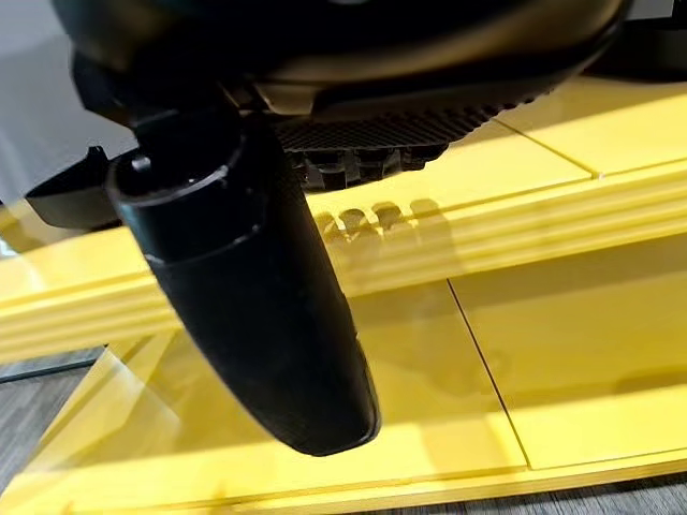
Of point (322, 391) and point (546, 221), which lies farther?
point (546, 221)

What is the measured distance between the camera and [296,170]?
0.340 feet

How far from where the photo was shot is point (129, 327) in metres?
0.20

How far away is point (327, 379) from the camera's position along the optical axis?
6.9 centimetres

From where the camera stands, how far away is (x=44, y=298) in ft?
0.66

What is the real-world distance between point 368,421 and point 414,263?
0.10 metres

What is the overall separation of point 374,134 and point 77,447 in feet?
2.57

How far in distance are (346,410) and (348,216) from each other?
0.13 meters

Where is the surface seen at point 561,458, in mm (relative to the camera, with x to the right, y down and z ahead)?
(251, 219, 371)

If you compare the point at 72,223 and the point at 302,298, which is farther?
the point at 72,223

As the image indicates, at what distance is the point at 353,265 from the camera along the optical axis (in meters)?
0.17

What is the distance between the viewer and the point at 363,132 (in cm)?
6.8

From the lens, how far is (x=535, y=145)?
203 mm

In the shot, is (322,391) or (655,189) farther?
(655,189)

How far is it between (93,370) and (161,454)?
37.2cm

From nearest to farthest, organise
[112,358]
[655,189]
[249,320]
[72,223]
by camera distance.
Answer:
[249,320], [655,189], [72,223], [112,358]

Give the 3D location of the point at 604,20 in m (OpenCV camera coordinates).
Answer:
(0.034, -0.032, 0.041)

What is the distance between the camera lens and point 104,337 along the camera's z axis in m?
0.20

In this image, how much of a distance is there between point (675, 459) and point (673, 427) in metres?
0.04

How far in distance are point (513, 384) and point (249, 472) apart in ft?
1.29

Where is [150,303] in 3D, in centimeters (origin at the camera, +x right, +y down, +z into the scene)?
(-11.1, 2.0, 18.7)

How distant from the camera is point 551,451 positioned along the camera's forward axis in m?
0.38

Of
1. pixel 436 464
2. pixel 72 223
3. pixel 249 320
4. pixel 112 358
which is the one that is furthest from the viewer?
pixel 112 358
